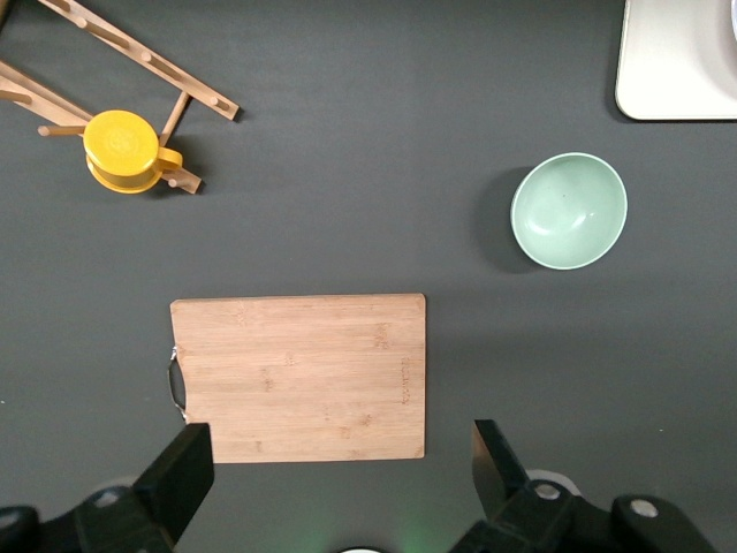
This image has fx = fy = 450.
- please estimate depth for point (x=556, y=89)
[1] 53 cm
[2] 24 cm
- [1]
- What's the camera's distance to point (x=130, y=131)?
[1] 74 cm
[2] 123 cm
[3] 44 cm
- [3]
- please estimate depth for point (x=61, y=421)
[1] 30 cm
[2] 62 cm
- [2]
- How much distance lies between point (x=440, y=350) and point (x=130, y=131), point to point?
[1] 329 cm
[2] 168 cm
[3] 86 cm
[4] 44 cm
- [4]
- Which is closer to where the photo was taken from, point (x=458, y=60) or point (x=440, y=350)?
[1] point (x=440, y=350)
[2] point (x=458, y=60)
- [2]
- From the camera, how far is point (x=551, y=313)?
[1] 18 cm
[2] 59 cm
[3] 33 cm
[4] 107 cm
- [2]
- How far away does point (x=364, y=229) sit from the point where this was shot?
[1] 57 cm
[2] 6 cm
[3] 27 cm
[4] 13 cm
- [1]
